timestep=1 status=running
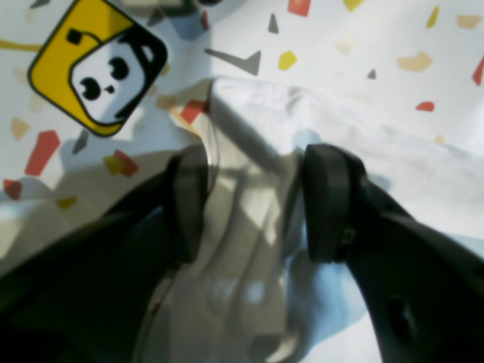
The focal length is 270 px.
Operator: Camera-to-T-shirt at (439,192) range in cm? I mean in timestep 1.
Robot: 10.7 centimetres
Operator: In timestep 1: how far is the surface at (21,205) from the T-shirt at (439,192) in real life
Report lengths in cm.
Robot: 16.3 centimetres
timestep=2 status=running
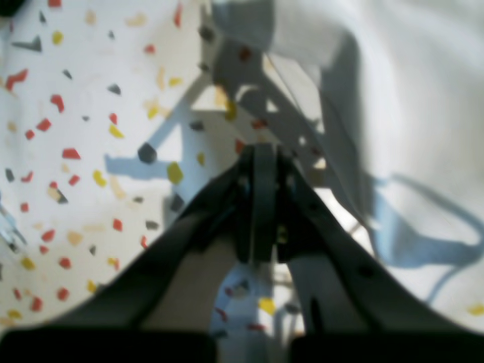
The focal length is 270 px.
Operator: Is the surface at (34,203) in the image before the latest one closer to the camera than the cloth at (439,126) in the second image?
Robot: yes
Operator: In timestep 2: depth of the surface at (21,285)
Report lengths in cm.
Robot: 22.4 centimetres
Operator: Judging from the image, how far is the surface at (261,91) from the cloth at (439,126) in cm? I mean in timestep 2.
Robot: 10.4 centimetres
